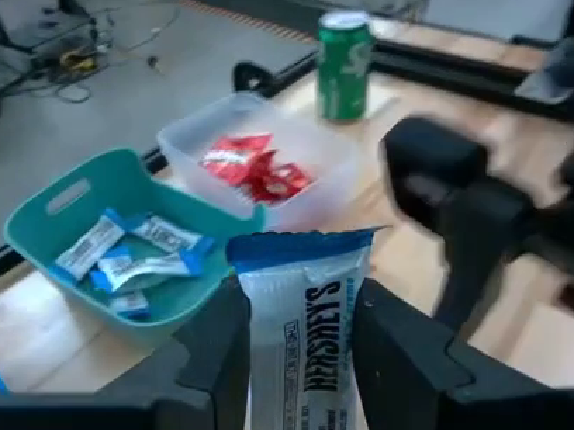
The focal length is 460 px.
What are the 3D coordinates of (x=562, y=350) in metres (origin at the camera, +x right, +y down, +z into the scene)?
(0.203, 0.101, 0.349)

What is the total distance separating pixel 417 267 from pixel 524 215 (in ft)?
0.821

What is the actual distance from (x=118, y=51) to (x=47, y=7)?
1.045m

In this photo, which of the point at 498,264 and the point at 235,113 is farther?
the point at 235,113

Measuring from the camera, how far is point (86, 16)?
3344mm

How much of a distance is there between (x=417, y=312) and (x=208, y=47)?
123.13 inches

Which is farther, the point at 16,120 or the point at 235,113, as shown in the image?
the point at 16,120

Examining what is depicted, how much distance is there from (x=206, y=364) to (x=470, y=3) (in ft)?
10.802

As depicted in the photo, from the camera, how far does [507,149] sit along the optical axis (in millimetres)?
535

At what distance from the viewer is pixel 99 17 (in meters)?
3.467

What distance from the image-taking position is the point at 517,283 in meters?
0.397

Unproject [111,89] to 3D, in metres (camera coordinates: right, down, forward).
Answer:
(-1.027, -0.737, 2.602)

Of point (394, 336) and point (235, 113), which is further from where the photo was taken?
point (235, 113)

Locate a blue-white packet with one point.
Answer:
(304, 342)

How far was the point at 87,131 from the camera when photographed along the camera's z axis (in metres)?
2.263

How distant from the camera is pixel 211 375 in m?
0.062

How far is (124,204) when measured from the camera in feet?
1.492

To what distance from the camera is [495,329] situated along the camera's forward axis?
365 mm
